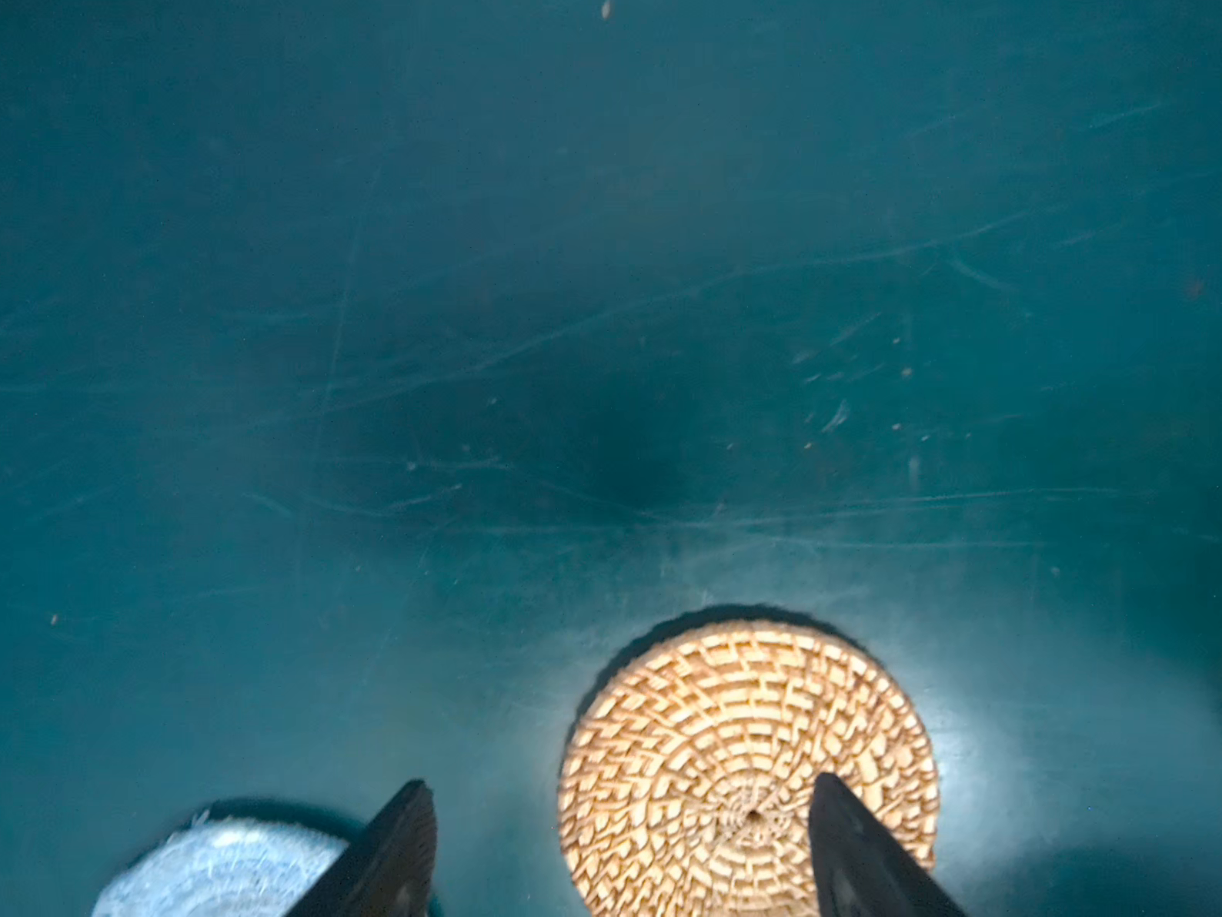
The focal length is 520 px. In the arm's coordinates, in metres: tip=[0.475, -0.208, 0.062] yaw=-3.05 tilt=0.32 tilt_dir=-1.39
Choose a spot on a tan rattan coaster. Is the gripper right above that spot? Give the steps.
Tan rattan coaster: at (749, 707)
Going straight down, the gripper lands at: (619, 671)
Error right in the image ≈ 0.036 m
Error up in the image ≈ -0.009 m
Image right, in the arm's axes = (cos(yaw), sin(yaw)) = (cos(-3.05), sin(-3.05)) = (-0.996, -0.091)
Image up, in the arm's axes = (-sin(yaw), cos(yaw)) = (0.091, -0.996)
Move = error right * image right + error up * image up = 0.036 * (-0.996, -0.091) + (-0.009) * (0.091, -0.996) = (-0.037, 0.006) m
Goal = tip + move = (0.475, -0.208) + (-0.037, 0.006) = (0.438, -0.202) m
Length of the move = sqrt((-0.037)^2 + 0.006^2) = 0.037 m
Lined up (within 0.02 m)? 0.037 >= 0.02, so no
